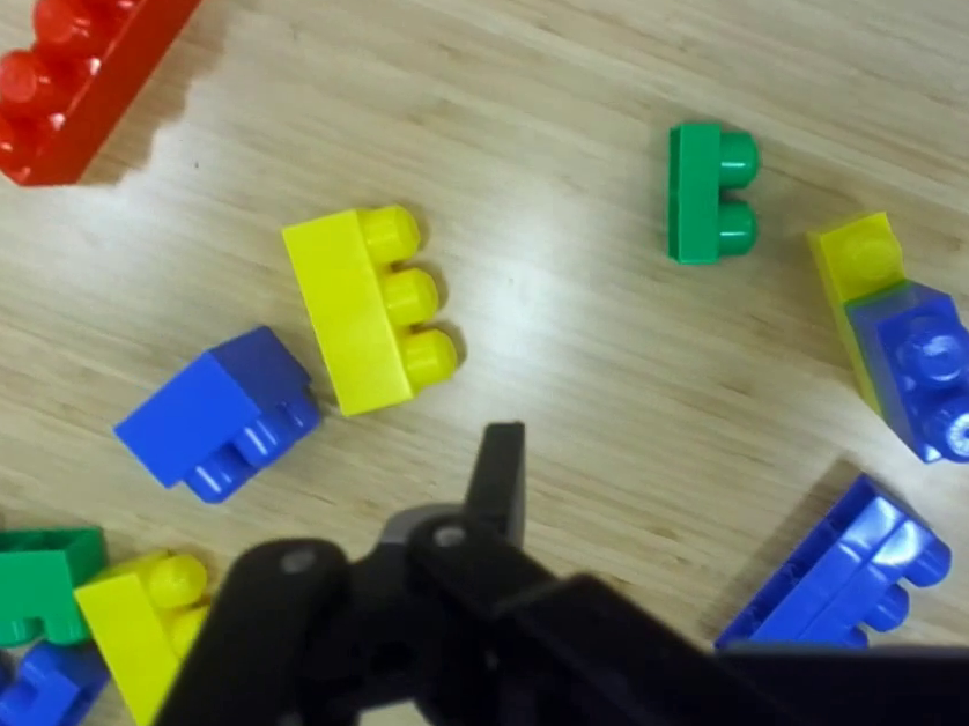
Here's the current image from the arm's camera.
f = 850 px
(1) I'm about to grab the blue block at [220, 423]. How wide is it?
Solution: 0.059 meters
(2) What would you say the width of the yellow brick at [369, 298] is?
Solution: 0.062 meters
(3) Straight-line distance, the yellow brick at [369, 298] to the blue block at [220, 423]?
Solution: 0.091 meters
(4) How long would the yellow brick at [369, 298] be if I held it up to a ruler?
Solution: 0.096 meters
